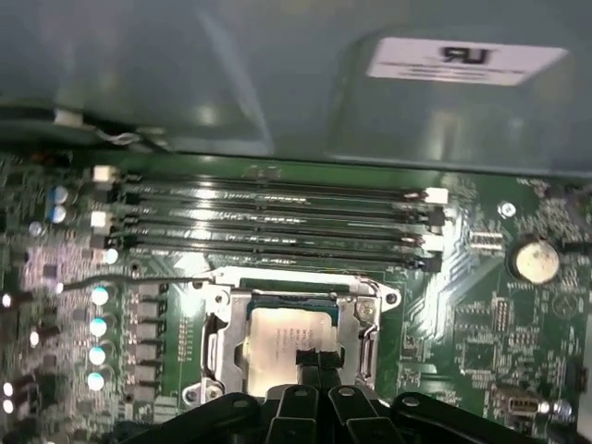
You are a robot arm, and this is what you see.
<question>So how far is the spot at 515,399 from the spot at 194,302 (cm)? Leave out the unit.</question>
<answer>15.8</answer>
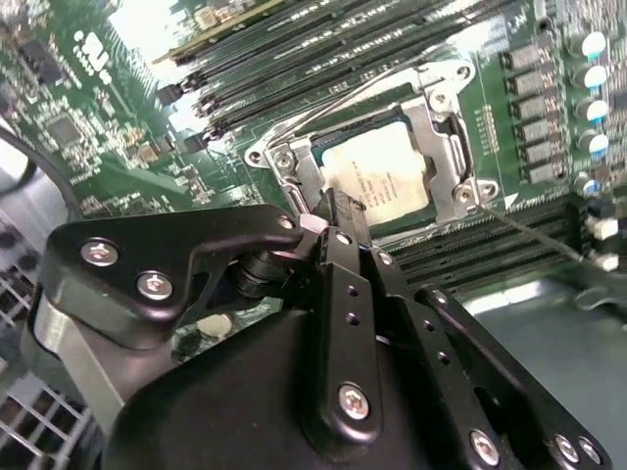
<question>So how far is the spot at 466,406 from the spot at 259,181 (cm)? Leave out the unit.</question>
<answer>13.7</answer>
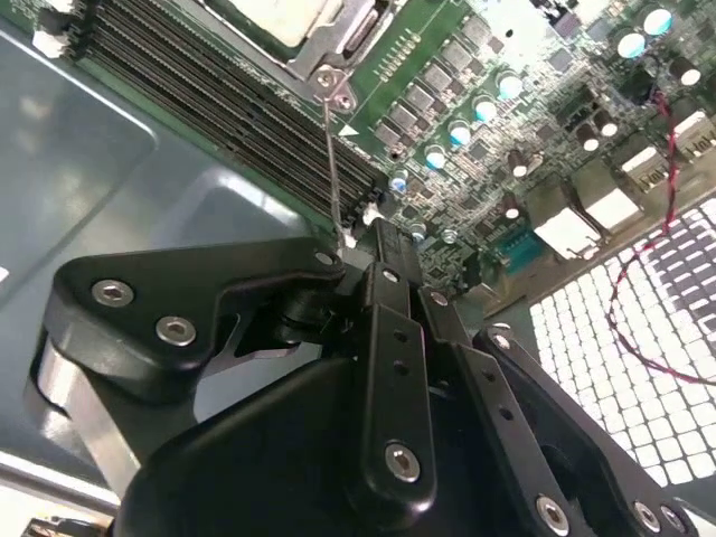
<question>So how far is the spot at 672,163 from the spot at 177,29 (cm)? Leave out the unit.</question>
<answer>19.4</answer>
